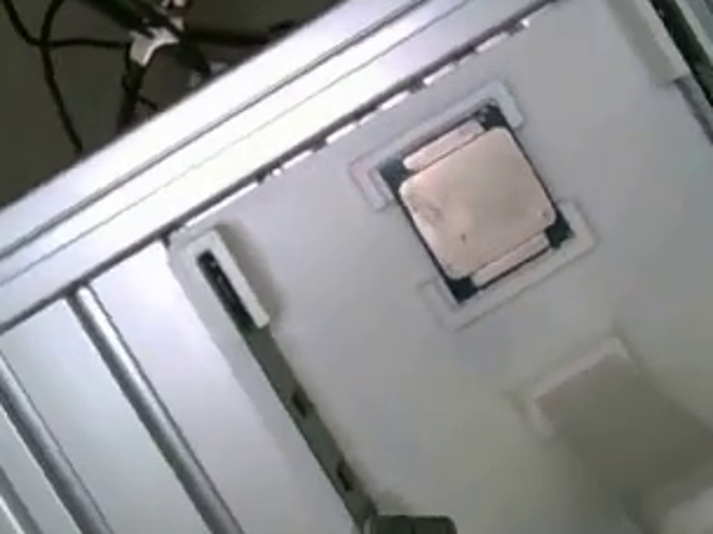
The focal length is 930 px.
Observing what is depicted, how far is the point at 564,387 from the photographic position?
31.3 centimetres

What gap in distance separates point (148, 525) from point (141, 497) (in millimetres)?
10

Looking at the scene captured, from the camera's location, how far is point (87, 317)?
0.327 m

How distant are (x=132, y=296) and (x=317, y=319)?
6.6 centimetres

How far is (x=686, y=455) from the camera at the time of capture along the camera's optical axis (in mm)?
204

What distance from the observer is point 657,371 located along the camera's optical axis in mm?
321

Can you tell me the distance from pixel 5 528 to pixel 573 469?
0.200m

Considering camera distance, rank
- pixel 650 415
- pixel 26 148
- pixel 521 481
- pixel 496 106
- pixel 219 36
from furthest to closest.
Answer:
pixel 26 148 > pixel 219 36 > pixel 521 481 > pixel 496 106 > pixel 650 415

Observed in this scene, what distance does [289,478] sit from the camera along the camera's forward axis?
0.330 meters

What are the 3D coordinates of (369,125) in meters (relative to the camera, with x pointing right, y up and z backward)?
(0.004, 0.049, -0.314)

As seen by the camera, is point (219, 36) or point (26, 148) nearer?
point (219, 36)

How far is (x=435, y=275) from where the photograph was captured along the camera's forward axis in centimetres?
31.7

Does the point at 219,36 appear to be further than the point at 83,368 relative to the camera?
Yes

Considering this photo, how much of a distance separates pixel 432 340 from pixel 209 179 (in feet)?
0.312

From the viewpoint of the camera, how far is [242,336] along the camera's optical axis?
29.4 cm

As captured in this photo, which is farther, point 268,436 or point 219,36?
point 219,36

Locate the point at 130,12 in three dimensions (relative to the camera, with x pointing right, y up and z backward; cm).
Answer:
(-16.8, 18.9, -67.2)

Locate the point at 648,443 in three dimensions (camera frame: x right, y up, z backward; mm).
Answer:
(71, -43, -229)

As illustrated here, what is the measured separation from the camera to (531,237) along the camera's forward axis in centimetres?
30.4

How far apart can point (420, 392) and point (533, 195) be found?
3.06 inches

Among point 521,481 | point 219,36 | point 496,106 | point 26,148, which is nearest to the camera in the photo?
point 496,106

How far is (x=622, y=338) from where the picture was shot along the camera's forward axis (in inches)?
12.58

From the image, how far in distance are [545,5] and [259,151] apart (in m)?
0.112
